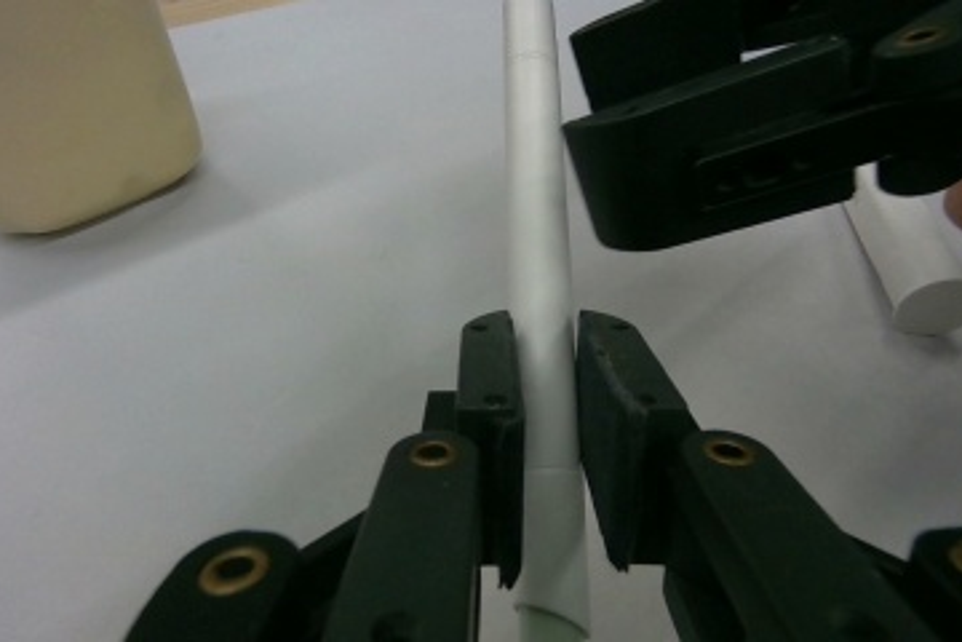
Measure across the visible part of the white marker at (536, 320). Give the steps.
True span ≈ 1.0 cm
Edges: (514, 321), (573, 320)
Apparent span = √((573 − 514)² + (321 − 320)²) = 59 px
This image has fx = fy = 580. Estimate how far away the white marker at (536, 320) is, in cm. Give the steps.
Depth = focal length × true span ÷ apparent span = 580 × 1.0 ÷ 59 = 9.8 cm
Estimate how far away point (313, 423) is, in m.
0.174
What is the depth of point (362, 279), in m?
0.215
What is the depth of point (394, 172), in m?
0.261
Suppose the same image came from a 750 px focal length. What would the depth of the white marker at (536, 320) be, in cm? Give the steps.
Depth = focal length × true span ÷ apparent span = 750 × 1.0 ÷ 59 = 12.7 cm
